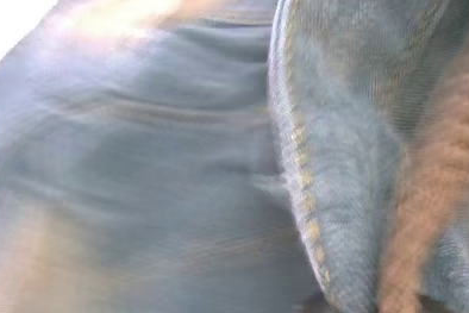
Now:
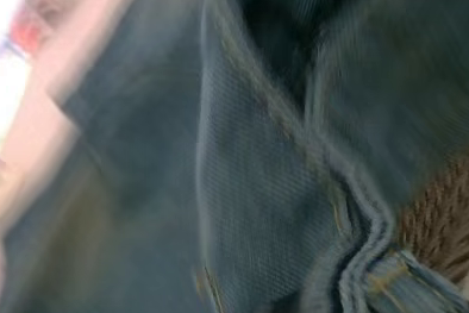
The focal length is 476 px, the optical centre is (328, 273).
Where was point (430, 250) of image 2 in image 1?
moved
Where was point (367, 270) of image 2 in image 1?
moved
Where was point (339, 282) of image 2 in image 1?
moved
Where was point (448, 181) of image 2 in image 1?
moved
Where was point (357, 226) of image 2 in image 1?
moved
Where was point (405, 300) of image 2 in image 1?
moved
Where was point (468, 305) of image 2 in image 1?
on the gripper
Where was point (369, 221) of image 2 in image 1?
moved
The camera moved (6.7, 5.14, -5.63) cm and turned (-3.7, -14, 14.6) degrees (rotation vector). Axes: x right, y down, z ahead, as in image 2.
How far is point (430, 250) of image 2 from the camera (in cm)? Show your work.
Match in image 1: it moved, so can't triangulate
Depth: about 9.2 cm
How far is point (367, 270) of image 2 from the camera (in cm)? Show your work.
Match in image 1: it moved, so can't triangulate
Depth: about 7.8 cm
